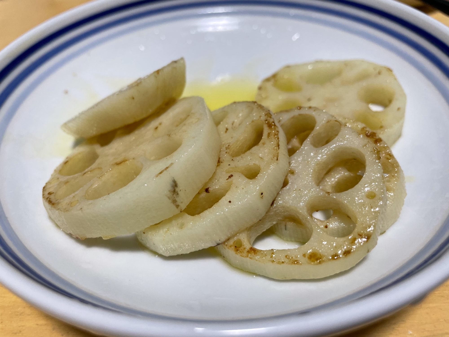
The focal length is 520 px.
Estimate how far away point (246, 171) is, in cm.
16.4
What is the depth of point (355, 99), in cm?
20.1
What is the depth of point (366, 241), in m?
0.149
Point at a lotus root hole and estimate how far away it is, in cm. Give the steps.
Pixel: (114, 178)
Opposite edges: (85, 197), (140, 161)
Span in pixels = √((140 - 85)² + (197 - 161)²) = 66 px
Physical span ≈ 2.1 cm
Distance = focal length · physical span / span in pixels = 520 · 2.1 / 66 = 16.5 cm
